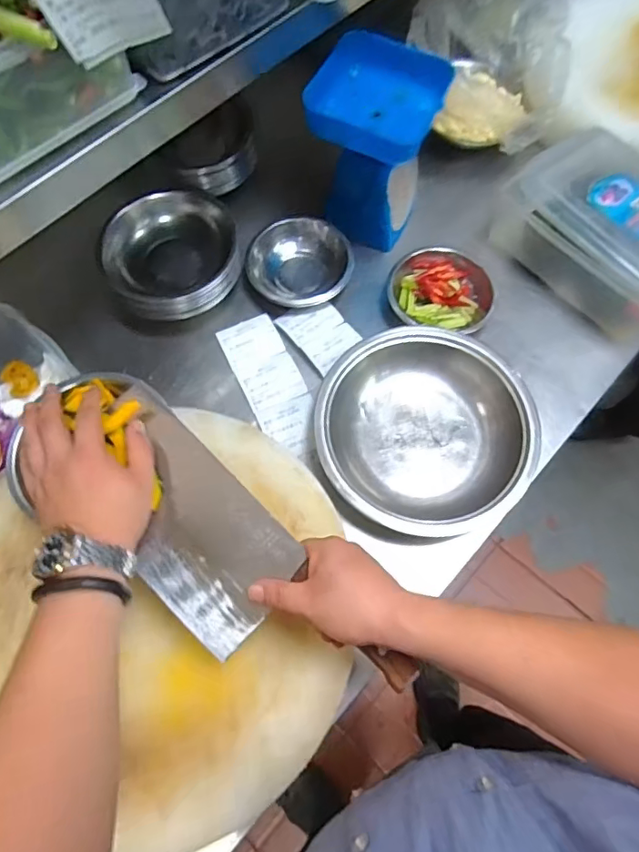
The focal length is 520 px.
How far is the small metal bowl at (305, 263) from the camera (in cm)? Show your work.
Edge pixels: (244, 263), (353, 263)
Physical size ≈ 15.5 cm
Size in pixels = 353 - 244 = 109 px
Depth = focal length * physical size / size in pixels = 520 * 15.5 / 109 = 73.9 cm
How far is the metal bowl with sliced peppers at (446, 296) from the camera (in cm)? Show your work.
Edge pixels: (386, 290), (493, 290)
Physical size ≈ 15.3 cm
Size in pixels = 493 - 386 = 107 px
Depth = focal length * physical size / size in pixels = 520 * 15.3 / 107 = 74.4 cm
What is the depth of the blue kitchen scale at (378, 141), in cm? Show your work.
Edge pixels: (413, 47), (351, 242)
Physical size ≈ 28.2 cm
Size in pixels = sqrt((413 - 351)^2 + (242 - 47)^2) = 205 px
Depth = focal length * physical size / size in pixels = 520 * 28.2 / 205 = 71.5 cm
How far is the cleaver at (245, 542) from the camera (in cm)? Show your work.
Edge pixels: (122, 394), (404, 690)
Physical size ≈ 35.0 cm
Size in pixels = sqrt((404 - 122)^2 + (690 - 394)^2) = 409 px
Depth = focal length * physical size / size in pixels = 520 * 35.0 / 409 = 44.5 cm
